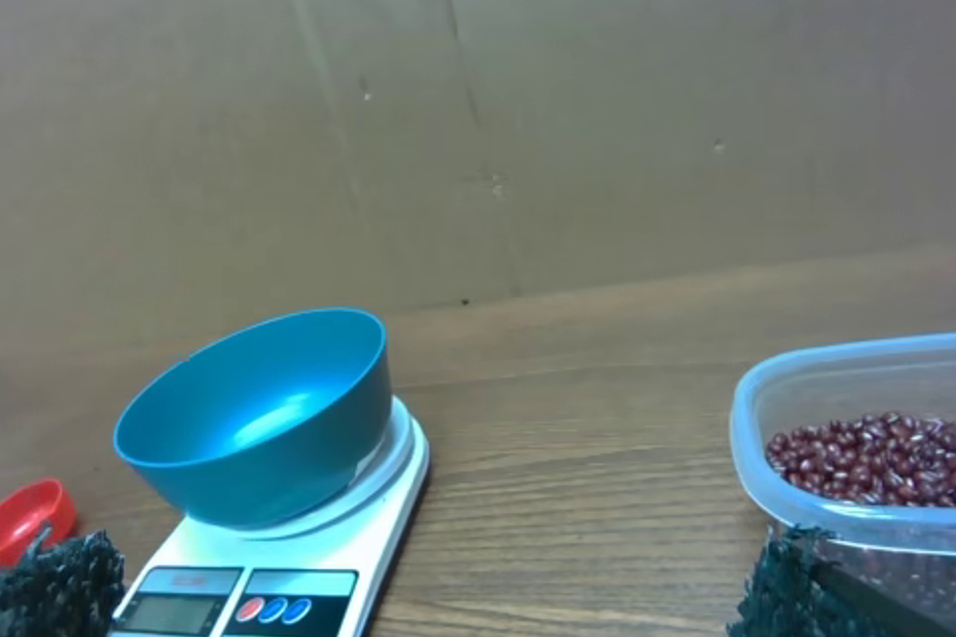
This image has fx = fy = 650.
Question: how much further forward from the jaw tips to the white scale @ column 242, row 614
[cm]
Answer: 17.1 centimetres.

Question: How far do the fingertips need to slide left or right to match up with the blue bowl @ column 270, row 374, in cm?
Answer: 12.4 centimetres to the left.

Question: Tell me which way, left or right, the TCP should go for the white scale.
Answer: Left.

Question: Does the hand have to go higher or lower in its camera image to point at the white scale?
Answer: Down.

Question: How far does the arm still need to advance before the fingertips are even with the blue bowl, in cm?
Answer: 33.9 centimetres.

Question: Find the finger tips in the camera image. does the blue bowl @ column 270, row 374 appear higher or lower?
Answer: Higher.

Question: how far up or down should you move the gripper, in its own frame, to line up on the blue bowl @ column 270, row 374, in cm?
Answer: 14.8 centimetres down.

